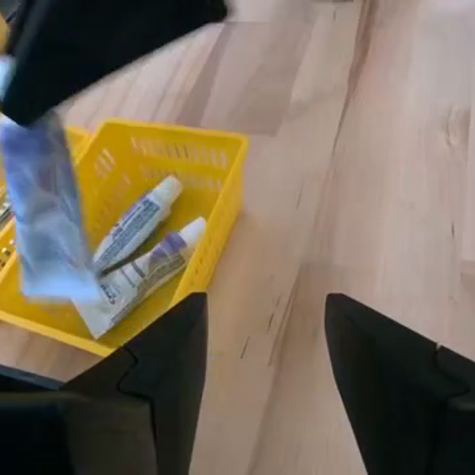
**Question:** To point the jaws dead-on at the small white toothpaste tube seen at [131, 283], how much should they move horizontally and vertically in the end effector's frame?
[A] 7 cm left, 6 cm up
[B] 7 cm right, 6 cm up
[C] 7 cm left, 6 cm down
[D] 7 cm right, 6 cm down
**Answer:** C

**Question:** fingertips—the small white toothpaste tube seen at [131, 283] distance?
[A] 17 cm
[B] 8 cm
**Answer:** A

